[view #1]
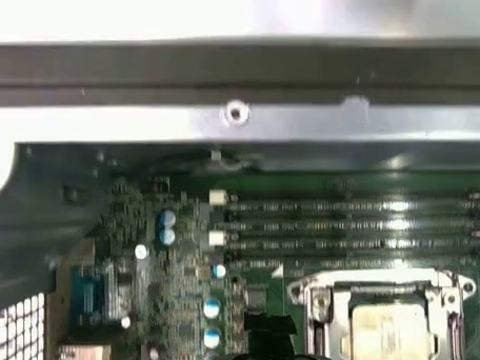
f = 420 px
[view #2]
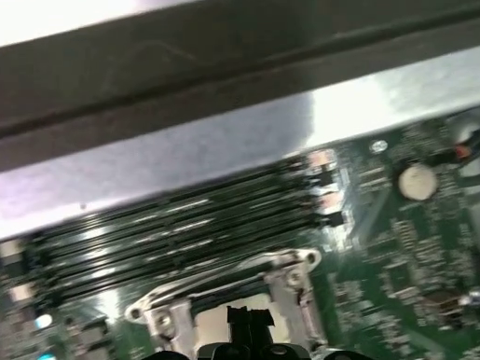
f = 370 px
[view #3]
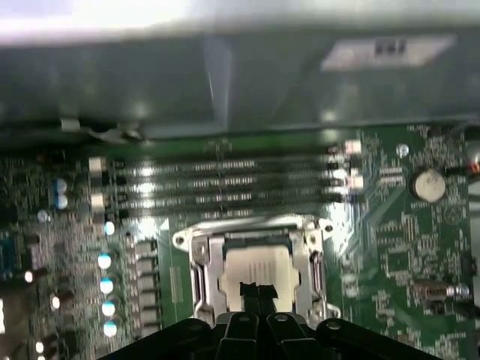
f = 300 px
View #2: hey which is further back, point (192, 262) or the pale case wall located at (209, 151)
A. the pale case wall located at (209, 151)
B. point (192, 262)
B
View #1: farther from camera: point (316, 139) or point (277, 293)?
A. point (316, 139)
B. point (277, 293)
B
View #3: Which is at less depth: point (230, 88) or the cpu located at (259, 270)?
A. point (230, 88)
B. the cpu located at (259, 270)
A
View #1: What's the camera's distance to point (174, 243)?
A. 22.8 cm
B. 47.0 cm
A
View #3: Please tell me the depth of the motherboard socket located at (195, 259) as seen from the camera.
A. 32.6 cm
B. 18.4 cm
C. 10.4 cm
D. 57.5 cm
B
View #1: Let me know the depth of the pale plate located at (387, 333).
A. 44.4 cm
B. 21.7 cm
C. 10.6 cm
B
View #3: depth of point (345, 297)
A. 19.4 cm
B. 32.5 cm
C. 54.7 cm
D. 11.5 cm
A
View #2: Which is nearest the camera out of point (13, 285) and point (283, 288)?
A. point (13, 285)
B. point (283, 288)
A
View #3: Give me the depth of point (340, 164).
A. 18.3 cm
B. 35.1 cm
A
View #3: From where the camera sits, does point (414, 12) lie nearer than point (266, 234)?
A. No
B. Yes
B
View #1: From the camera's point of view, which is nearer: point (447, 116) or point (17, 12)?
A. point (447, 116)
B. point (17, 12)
A
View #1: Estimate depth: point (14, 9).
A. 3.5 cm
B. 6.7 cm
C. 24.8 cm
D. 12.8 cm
C
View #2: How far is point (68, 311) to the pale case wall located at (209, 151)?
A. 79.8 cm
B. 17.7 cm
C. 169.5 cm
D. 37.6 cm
B
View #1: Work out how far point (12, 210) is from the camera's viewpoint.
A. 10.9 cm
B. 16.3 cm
A
